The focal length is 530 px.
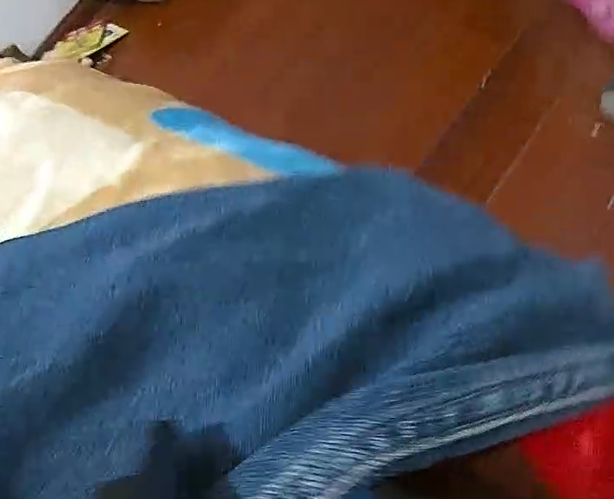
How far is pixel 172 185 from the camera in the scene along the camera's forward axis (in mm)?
202

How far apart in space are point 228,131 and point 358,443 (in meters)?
0.182

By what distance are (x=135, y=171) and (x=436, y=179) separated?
0.594 meters

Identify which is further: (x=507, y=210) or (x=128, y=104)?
(x=507, y=210)

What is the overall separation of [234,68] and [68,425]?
3.326ft

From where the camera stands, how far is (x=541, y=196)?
0.665 meters

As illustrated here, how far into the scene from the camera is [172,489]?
0.280ft

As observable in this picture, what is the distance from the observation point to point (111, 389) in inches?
4.66

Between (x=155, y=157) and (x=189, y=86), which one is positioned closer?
(x=155, y=157)

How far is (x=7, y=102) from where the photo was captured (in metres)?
0.289

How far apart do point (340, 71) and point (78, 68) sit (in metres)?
0.647

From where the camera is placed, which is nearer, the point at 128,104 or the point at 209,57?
the point at 128,104

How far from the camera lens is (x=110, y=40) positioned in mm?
1304

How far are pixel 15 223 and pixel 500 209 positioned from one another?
24.37 inches

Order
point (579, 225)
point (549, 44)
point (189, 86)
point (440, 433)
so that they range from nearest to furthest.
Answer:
point (440, 433) → point (579, 225) → point (549, 44) → point (189, 86)

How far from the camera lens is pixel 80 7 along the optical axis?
141.2cm

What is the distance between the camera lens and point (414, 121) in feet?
2.624

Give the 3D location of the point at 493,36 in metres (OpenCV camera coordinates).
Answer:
(0.317, -0.361, 0.802)

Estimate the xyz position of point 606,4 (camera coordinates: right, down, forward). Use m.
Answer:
(0.486, -0.403, 0.689)

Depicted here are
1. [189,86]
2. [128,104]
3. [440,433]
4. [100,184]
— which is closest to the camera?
[440,433]

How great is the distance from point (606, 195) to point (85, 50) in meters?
1.298

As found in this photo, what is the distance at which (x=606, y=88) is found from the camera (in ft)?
2.192

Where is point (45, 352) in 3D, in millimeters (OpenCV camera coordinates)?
(-67, 25, 121)
